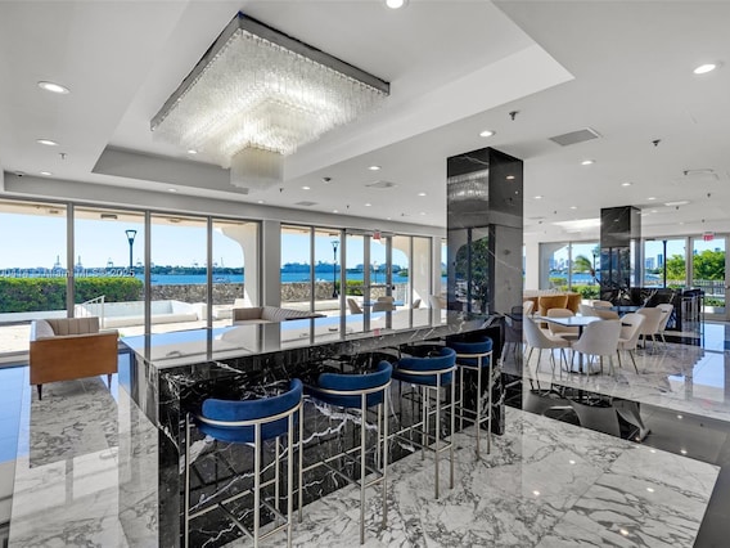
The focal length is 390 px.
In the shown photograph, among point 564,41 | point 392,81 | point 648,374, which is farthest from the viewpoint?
point 648,374

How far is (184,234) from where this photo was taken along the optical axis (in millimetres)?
7868

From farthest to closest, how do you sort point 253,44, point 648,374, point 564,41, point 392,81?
point 648,374
point 392,81
point 253,44
point 564,41

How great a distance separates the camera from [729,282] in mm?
10826

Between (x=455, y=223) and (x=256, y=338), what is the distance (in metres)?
2.92

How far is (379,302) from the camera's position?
27.0ft

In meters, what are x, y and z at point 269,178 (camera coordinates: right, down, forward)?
(-1.07, -1.08, 4.42)

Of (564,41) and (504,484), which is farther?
(504,484)

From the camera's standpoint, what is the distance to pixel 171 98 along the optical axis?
3.80 m

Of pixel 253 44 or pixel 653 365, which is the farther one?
pixel 653 365

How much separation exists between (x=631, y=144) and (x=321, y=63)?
3.41 metres

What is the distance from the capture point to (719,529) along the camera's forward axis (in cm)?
223

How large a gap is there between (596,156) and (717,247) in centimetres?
1016

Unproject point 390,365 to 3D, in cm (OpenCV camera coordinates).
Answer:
(16, 59, 248)

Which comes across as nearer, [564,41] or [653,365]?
[564,41]

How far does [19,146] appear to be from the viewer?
445 centimetres

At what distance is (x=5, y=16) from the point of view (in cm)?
218

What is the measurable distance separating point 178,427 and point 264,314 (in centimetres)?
514

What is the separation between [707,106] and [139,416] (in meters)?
4.72

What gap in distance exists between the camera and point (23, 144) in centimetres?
441

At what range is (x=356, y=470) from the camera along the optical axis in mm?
2869

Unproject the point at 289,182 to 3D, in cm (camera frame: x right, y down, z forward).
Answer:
(-118, -146, 621)

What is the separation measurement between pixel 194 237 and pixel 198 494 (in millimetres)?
6554
